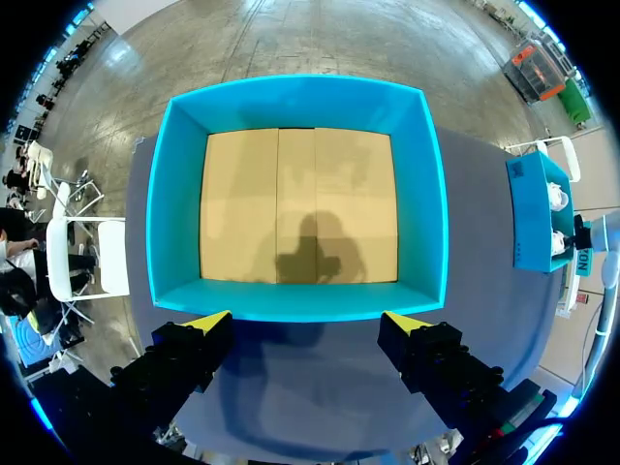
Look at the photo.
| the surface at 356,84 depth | 0.21 metres. |
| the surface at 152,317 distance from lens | 0.34 metres. |
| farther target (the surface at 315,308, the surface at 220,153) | The surface at 220,153. |
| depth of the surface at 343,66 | 1.10 metres. |
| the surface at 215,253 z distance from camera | 0.34 metres. |
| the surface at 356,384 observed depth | 0.34 metres. |
